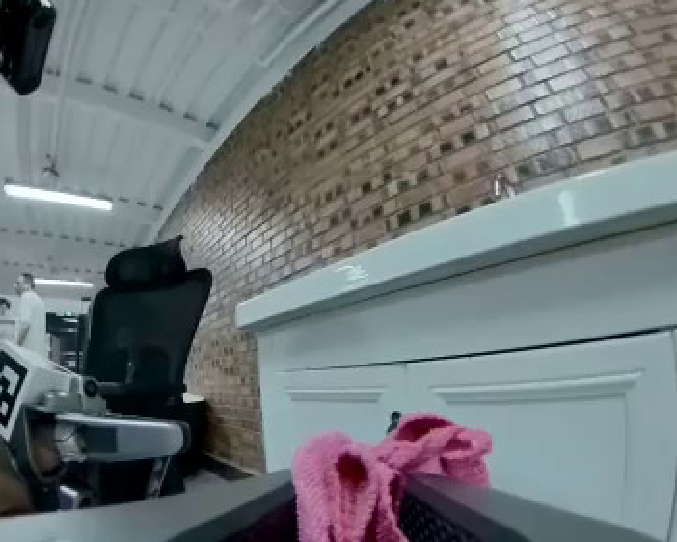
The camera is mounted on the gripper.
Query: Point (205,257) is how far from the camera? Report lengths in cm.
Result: 219.2 cm.
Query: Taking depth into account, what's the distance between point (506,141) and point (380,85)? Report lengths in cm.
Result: 64.8 cm.
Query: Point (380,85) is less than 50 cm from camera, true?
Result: No.
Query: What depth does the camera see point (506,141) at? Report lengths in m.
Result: 0.762 m.
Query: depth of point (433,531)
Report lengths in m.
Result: 0.061 m.
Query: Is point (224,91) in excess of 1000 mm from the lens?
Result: Yes.
